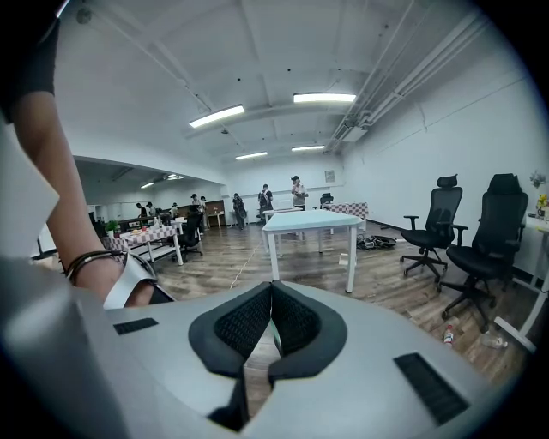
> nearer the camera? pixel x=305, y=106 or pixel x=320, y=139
Pixel x=305, y=106.
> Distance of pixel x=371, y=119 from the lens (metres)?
About 2.22 m.
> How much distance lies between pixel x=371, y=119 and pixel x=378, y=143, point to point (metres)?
About 0.84 m.
